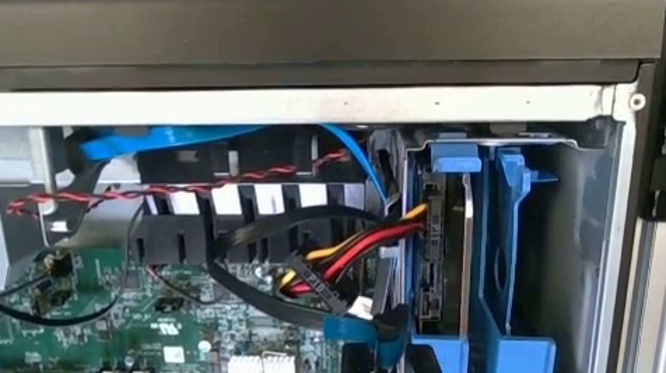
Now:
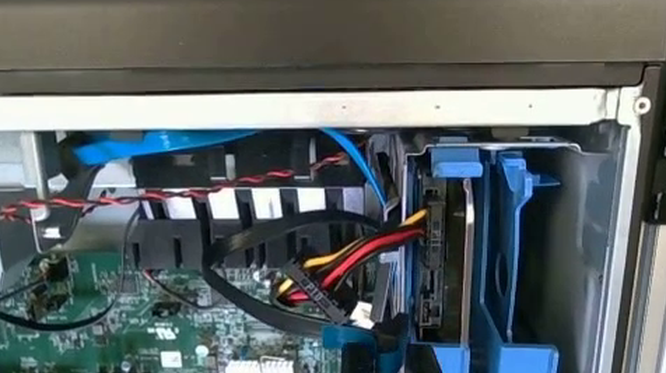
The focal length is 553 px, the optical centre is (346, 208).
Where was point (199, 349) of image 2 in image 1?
[201, 345]
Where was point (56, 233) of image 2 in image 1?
[63, 227]
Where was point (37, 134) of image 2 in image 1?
[44, 129]
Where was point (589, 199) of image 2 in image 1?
[586, 194]
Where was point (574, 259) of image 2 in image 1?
[572, 253]
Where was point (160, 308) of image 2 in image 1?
[163, 303]
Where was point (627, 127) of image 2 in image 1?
[622, 123]
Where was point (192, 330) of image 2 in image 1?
[195, 325]
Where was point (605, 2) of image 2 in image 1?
[600, 0]
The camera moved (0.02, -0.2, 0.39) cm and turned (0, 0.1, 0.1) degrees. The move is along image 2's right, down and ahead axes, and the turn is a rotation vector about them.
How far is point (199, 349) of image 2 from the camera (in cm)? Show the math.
Same point in image 1: (201, 345)
Lens distortion: small
Corrected for the turn = (201, 345) rotated by (0, -0.1, -0.1) degrees = (200, 345)
Shift in y = 345 - 349 = -4 px, too small to triangulate
Depth ≈ 36.0 cm
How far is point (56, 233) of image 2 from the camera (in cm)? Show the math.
Same point in image 1: (63, 227)
Lens distortion: small
Corrected for the turn = (63, 227) rotated by (0, -0.1, -0.1) degrees = (62, 228)
Shift in x = 62 - 56 = 6 px, too small to triangulate
Depth ≈ 19.5 cm
